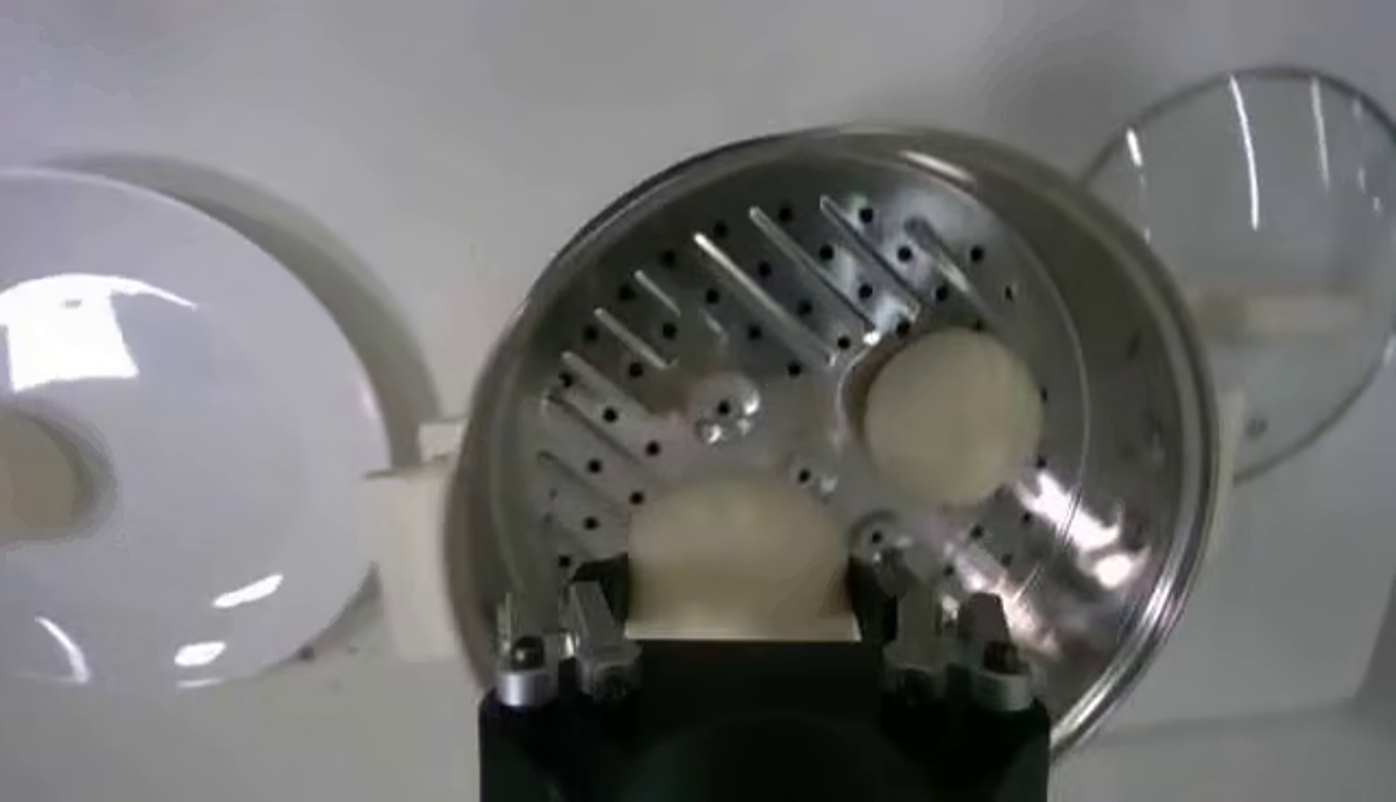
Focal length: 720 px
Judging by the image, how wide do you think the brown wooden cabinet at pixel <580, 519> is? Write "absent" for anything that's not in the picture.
absent
